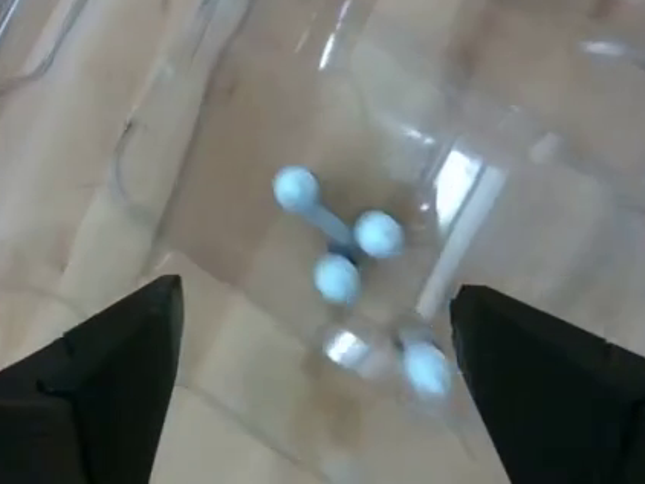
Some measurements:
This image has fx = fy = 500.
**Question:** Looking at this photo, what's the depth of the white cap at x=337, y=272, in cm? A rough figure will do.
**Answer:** It's 21 centimeters away.

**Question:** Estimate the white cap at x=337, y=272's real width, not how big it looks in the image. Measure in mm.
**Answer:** It's about 18 millimeters across.

